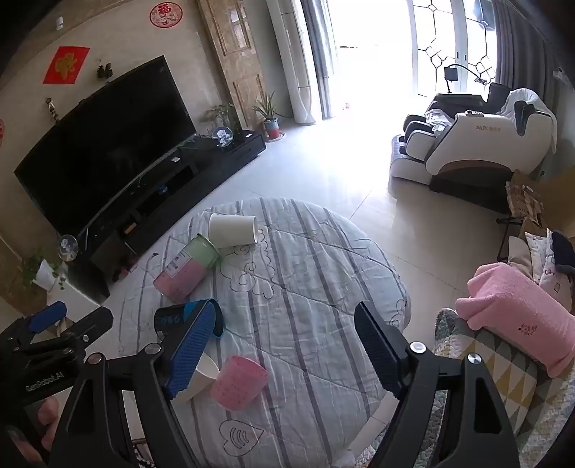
Between the pink cup near <242, 377> and the TV near <122, 129>, the more distant from the lens is the TV.
Relative to the camera, the white paper cup near <226, 229> sits at a depth of 16.0 inches.
Edge to edge, the white paper cup near <226, 229> spans 2.3 inches.
The real-world length of the white paper cup near <226, 229> comes to approximately 3.7 inches.
In this image, the depth of the striped cloth near <288, 293> is roughly 14.3 inches.
